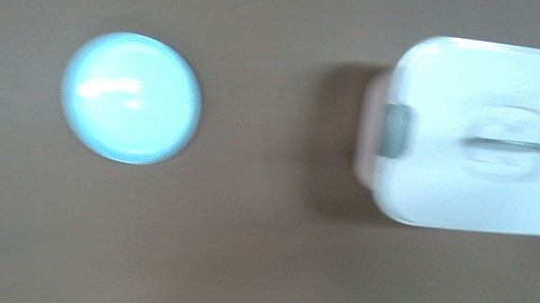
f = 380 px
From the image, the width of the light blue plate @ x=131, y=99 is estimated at 0.203m.
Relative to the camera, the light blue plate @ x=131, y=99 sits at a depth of 0.557m.
